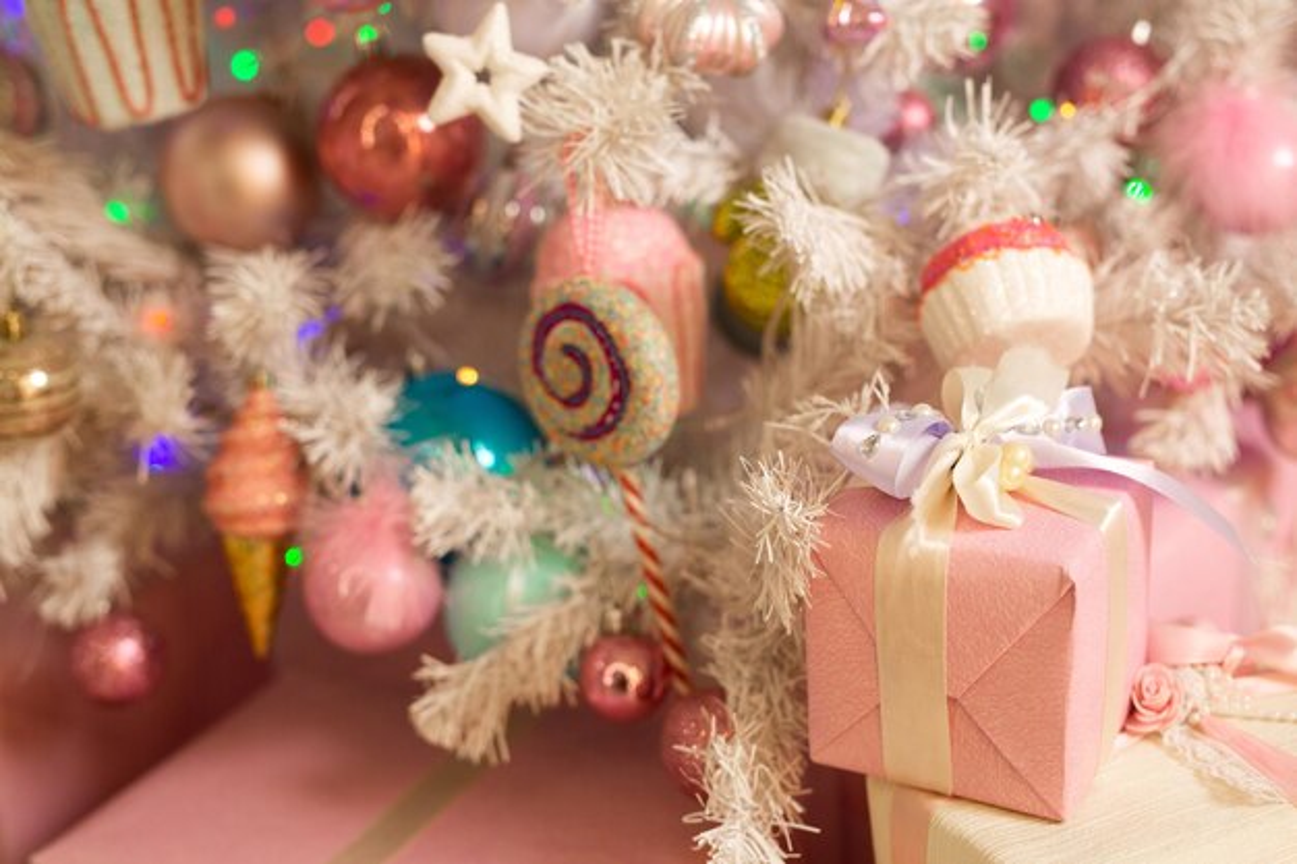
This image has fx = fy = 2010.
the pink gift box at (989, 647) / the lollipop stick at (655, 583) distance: 163 mm.
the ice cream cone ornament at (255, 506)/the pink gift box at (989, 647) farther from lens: The ice cream cone ornament.
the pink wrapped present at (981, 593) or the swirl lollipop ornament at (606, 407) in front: The pink wrapped present.
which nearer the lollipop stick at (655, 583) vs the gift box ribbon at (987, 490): The gift box ribbon.
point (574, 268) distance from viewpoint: 739 mm.
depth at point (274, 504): 802 mm.
